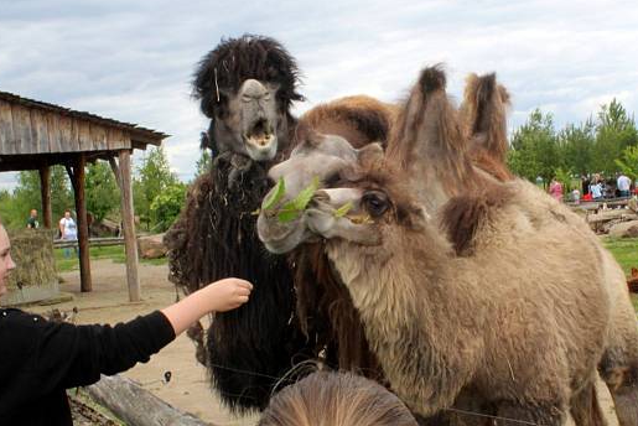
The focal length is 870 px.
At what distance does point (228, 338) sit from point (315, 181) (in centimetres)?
120

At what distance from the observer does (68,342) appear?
8.25 feet

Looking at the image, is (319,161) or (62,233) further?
(62,233)

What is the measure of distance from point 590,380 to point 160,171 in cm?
3785

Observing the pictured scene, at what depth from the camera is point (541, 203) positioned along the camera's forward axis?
4741mm

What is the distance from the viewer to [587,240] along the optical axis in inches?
186

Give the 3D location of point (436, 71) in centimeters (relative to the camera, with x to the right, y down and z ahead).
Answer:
(62, -75, 459)

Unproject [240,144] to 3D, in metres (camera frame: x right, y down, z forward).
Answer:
(-0.36, -0.32, 4.08)

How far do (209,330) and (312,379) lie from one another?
2841 millimetres

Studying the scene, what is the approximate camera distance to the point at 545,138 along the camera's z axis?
45654 millimetres

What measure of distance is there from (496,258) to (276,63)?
1.40m

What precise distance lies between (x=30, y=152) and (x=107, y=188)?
23.7 meters

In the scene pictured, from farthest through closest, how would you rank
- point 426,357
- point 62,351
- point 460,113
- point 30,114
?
point 30,114 → point 460,113 → point 426,357 → point 62,351

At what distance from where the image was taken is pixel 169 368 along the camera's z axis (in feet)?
33.0

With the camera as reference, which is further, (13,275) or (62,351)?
(13,275)

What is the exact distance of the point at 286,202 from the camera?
3301 millimetres

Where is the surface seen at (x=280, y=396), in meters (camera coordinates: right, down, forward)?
(-0.07, 0.34, 1.61)

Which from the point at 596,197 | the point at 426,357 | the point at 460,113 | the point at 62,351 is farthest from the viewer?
the point at 596,197

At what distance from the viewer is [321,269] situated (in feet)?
12.0

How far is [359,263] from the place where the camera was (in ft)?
11.2

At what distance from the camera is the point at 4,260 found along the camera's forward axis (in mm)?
2681

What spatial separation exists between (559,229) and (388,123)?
44.7 inches

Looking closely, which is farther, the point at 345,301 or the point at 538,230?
the point at 538,230
